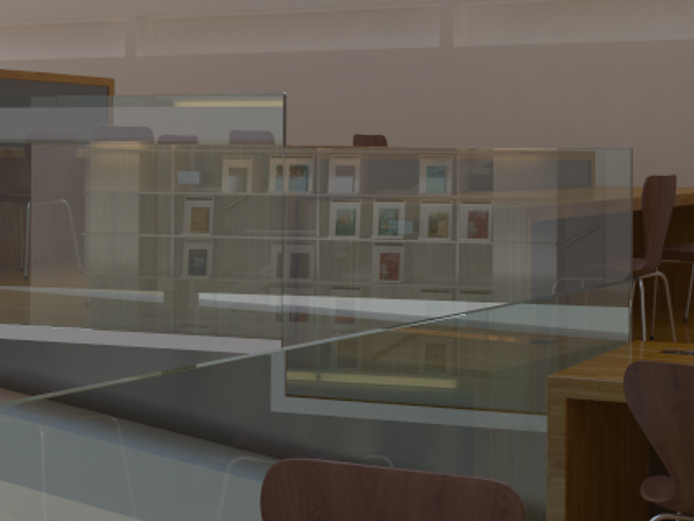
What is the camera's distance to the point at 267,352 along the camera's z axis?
260 centimetres

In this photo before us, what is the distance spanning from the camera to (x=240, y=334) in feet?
15.2

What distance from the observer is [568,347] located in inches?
148

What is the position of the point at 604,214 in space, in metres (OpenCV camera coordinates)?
(0.73, -0.13, 4.15)

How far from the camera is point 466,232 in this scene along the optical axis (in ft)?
14.1

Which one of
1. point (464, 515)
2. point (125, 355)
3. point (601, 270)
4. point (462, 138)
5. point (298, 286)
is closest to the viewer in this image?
point (464, 515)

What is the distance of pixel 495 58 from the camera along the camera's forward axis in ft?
26.8

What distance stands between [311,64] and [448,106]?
930 mm

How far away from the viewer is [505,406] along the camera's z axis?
3.44 meters

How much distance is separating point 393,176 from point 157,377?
215 centimetres

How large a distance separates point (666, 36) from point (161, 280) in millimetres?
4188

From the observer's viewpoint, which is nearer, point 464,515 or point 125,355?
point 464,515

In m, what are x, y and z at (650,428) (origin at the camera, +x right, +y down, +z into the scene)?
(0.64, 0.35, 3.07)

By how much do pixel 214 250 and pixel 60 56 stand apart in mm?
5553

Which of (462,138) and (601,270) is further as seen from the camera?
(462,138)

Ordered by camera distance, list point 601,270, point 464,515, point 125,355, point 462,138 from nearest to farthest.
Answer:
point 464,515 < point 601,270 < point 125,355 < point 462,138

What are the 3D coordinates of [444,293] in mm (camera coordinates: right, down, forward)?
(291, 96, 4348)

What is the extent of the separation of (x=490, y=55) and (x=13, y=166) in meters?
3.89

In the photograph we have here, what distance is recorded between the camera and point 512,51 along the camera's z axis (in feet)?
26.6

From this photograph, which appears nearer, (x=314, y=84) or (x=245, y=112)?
(x=245, y=112)

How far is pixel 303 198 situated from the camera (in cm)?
451

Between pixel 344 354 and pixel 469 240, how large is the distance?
61.4 inches

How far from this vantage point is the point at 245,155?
4579mm
